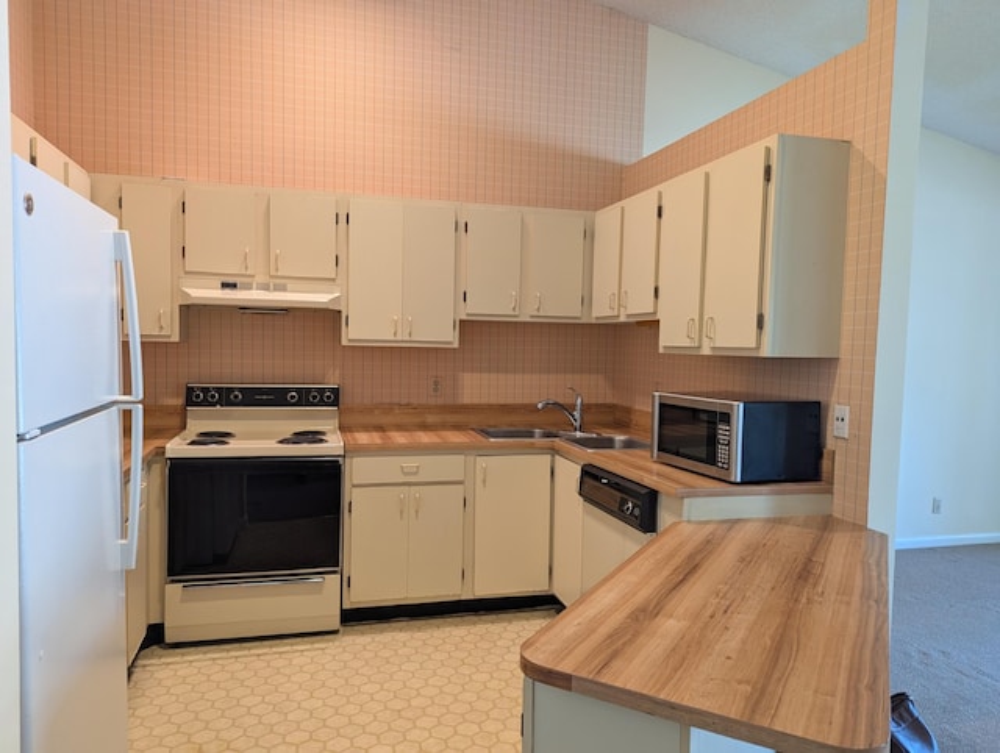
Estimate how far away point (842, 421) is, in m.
2.391
